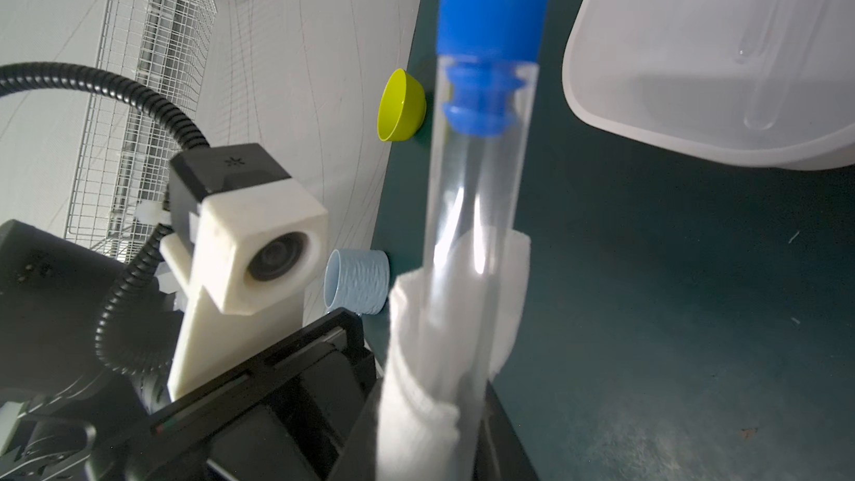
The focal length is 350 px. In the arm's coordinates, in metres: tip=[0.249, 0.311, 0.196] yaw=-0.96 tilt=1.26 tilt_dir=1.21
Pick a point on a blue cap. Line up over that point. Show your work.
Blue cap: at (494, 1)
Going straight down, the gripper lands at: (744, 392)
Offset right in the picture ≈ 0.066 m (measured in the arm's xy plane; from this camera angle, the point appears left of the landing spot)
Offset up in the picture ≈ 0.055 m
Picture right, in the arm's axes = (cos(yaw), sin(yaw)) = (cos(-0.96), sin(-0.96)) = (0.574, -0.819)
Picture up, in the arm's axes = (-sin(yaw), cos(yaw)) = (0.819, 0.574)
Move = offset right × picture right + offset up × picture up = 0.066 × (0.574, -0.819) + 0.055 × (0.819, 0.574) = (0.083, -0.022) m
Goal = tip + move = (0.249, 0.311) + (0.083, -0.022) = (0.332, 0.289) m
Length of the move = √(0.083² + (-0.022)²) = 0.086 m
Lined up before the move (within 0.02 m)? 0.086 ≥ 0.02, so no
